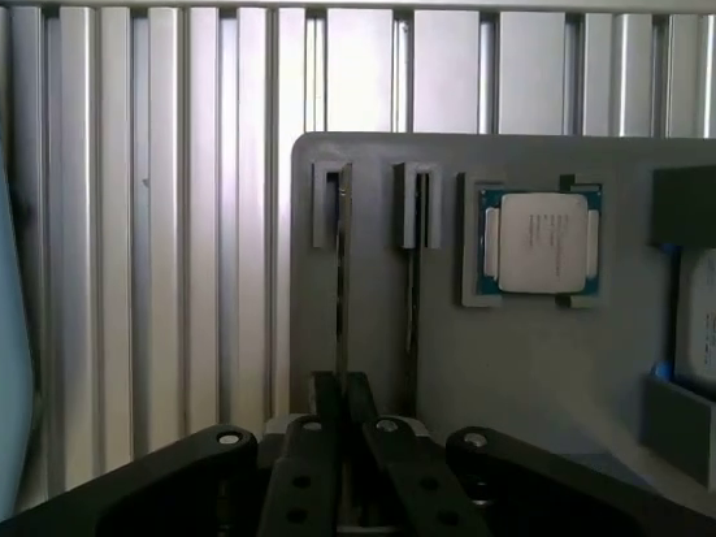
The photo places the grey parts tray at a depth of 23 centimetres.
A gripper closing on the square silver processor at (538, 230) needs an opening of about 5 centimetres.
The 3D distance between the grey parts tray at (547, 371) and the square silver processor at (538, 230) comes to 7 centimetres.
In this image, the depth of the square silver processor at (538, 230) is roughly 21 centimetres.
